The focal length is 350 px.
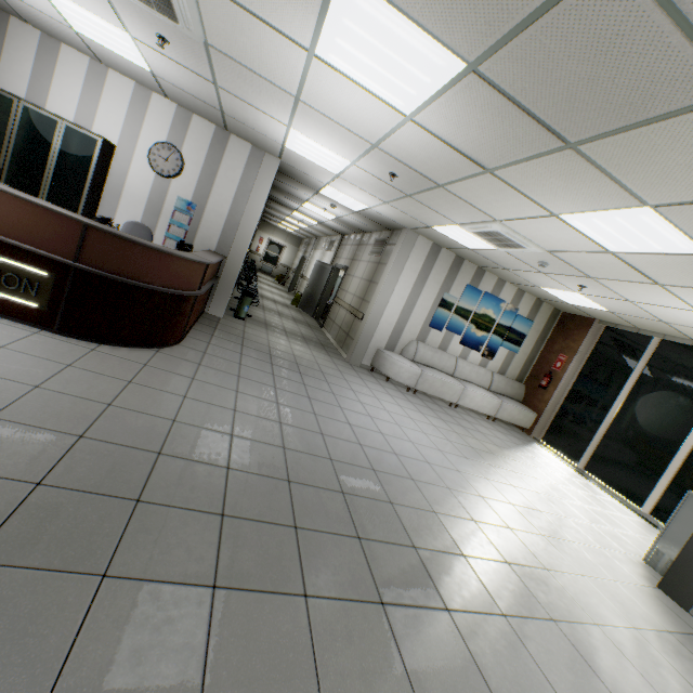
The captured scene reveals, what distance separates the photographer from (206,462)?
8.64 ft

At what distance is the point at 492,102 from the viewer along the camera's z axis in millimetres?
2559

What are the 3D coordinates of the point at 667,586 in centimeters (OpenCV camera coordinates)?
(347, 259, 375)

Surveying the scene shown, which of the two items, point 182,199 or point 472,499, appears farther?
point 182,199

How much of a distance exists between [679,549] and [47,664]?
229 inches

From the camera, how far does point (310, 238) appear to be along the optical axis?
21.0 metres

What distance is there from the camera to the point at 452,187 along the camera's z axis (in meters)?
4.40

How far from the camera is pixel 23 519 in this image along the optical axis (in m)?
1.68

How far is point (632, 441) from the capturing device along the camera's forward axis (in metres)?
7.00

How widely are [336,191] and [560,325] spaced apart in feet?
22.3

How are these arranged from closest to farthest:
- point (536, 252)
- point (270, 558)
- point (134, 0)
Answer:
point (270, 558)
point (134, 0)
point (536, 252)

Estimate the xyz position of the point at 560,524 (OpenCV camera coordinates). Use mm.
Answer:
(2676, 2229, 4336)

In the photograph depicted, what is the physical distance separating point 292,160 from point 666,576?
25.6ft

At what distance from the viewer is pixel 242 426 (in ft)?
11.1

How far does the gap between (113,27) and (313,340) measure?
6348 millimetres

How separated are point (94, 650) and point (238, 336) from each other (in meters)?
5.32

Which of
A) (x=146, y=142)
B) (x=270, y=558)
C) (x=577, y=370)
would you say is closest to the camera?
(x=270, y=558)

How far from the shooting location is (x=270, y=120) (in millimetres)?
4844

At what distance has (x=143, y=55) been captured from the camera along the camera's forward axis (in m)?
4.56

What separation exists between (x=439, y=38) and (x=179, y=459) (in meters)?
3.34

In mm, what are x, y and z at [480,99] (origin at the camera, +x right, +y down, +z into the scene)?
(995, -1841, 2578)

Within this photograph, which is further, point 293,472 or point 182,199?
point 182,199
